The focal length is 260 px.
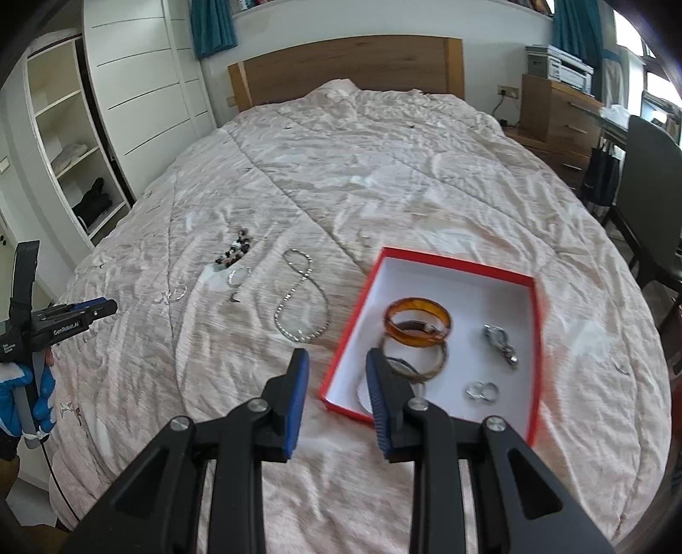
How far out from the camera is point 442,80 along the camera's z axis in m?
1.161

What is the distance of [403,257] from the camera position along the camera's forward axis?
0.326 metres

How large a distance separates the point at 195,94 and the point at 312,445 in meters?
2.123

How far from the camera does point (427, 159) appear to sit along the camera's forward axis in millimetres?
592

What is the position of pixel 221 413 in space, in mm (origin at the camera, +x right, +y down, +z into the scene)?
(-126, 137, 239)

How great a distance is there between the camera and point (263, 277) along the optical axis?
362 mm

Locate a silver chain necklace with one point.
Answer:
(298,298)

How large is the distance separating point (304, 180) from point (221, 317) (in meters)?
0.382

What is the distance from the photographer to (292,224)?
1.441 feet

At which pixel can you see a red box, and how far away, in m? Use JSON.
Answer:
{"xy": [354, 324], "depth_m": 0.270}

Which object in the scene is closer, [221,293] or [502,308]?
[502,308]

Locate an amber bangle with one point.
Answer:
(417, 328)

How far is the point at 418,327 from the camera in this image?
0.910 feet

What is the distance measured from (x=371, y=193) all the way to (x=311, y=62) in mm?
1475

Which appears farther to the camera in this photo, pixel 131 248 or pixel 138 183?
pixel 138 183

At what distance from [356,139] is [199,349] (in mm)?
762

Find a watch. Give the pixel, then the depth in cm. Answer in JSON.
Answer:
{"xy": [501, 339], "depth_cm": 24.7}

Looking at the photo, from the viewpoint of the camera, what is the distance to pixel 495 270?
280 mm

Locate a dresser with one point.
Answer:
(558, 111)

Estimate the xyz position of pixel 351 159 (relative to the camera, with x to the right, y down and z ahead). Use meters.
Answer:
(0.036, -0.331, 0.624)

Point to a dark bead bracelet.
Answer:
(236, 251)

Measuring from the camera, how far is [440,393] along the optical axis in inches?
9.12

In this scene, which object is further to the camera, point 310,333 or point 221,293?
point 221,293
